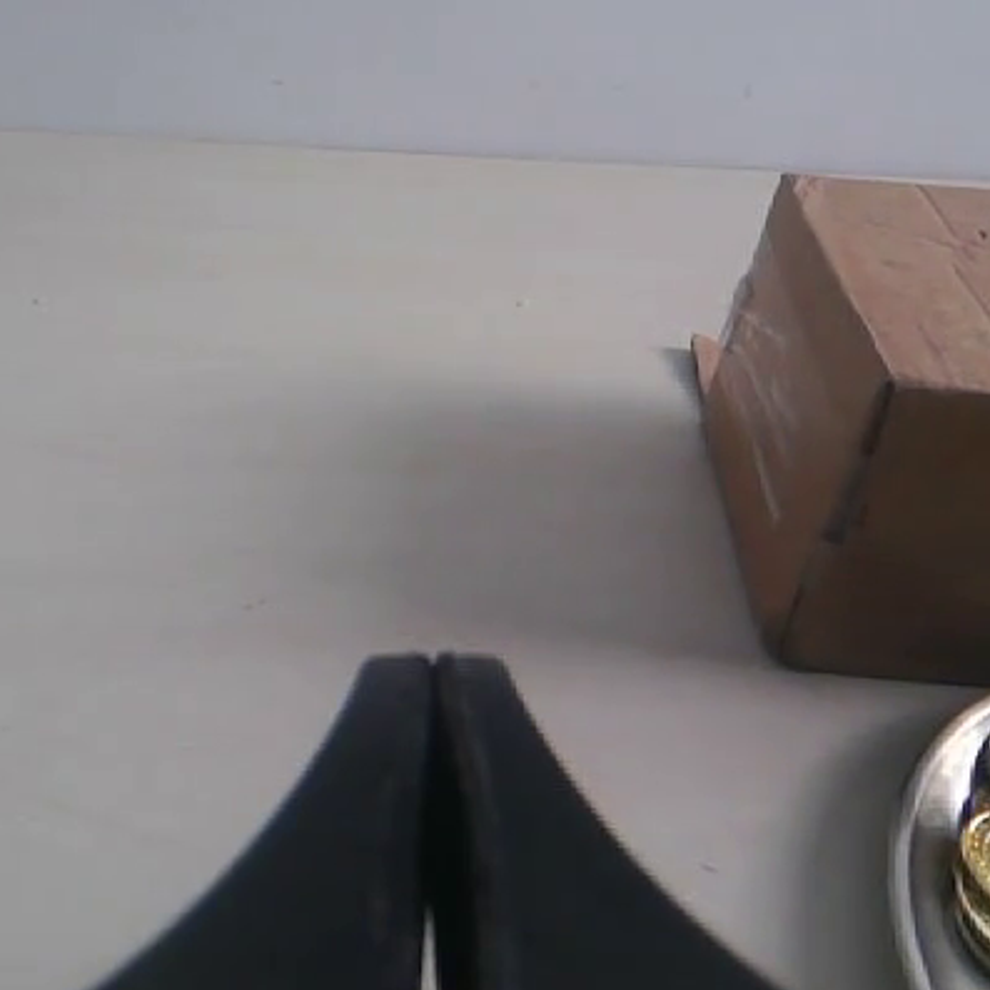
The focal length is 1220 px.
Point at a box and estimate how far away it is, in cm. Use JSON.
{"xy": [971, 412], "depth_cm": 31.6}
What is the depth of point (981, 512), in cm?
33.4
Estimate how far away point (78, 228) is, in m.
0.576
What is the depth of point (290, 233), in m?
0.588
